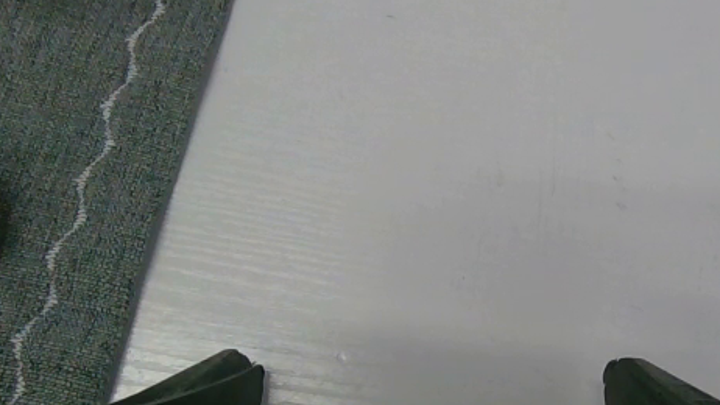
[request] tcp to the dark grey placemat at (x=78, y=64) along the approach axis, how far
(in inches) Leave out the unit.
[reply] 3.0
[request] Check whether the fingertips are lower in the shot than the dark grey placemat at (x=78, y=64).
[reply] yes
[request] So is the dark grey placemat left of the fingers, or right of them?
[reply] left
